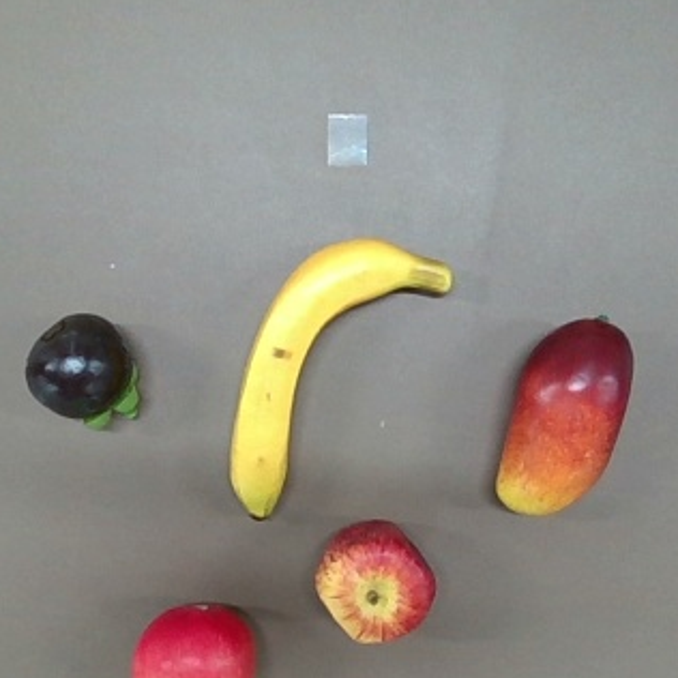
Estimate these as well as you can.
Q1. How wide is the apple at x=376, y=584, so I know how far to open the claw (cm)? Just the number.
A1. 6.1

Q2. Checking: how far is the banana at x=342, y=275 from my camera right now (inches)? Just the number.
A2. 18.7

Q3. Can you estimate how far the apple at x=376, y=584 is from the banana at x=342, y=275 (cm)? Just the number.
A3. 17.8

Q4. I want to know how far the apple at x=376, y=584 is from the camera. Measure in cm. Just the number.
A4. 47.9

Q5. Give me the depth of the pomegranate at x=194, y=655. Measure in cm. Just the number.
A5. 48.7

